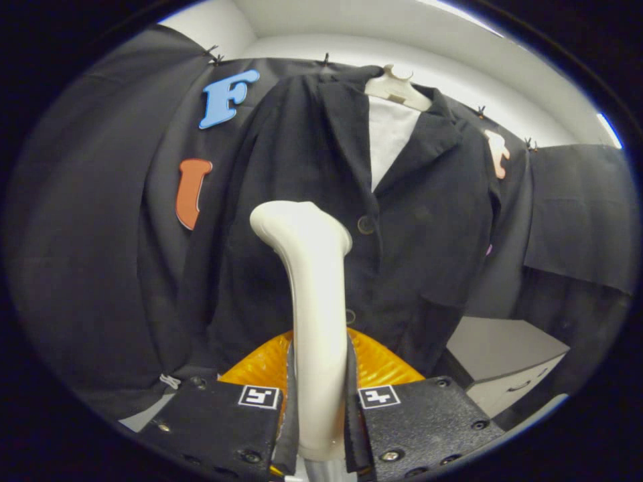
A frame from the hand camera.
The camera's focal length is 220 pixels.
The spot at column 443, row 398 — depth, in cm? Digits only.
Answer:
5.0
Of the spot at column 216, row 200 and the spot at column 313, row 352, which one is farther from the camera?
Answer:
spot at column 216, row 200
distance camera the spot at column 298, row 175
Answer in cm. Digits only.
Answer:
22.7
Any idea how far the spot at column 443, row 398 is from the spot at column 418, row 364, in cm? Digits only.
Answer:
24.2
Camera distance of the spot at column 393, row 135, in cm? Digits only.
Answer:
24.4
Give me the range from the camera to the spot at column 418, row 364. Answer in cm. Digits only.
Answer:
23.5
How far away does the spot at column 416, row 98 sit from the point where this was shot, in cm? Digits only.
Answer:
26.7
What is the Euclidean distance between the spot at column 216, row 200 and the spot at column 313, row 352, in cm? Digits only.
Answer:
22.4
